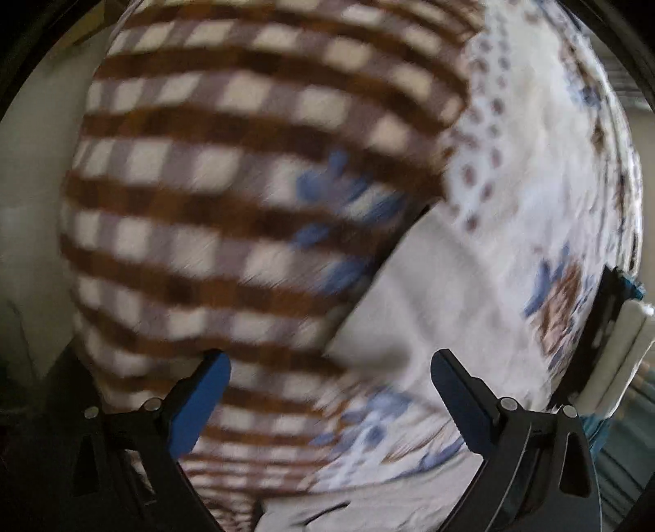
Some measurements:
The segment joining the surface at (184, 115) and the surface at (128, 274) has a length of 6.9 centimeters.
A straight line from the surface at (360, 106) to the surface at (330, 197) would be 4.2 centimeters long.
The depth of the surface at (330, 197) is 9.6 centimeters.
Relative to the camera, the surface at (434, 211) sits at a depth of 11.0 centimeters.
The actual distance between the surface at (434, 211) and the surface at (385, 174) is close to 3.1 centimeters.
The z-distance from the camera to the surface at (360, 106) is 8.6 centimeters.
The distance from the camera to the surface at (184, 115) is 7.0 centimeters.
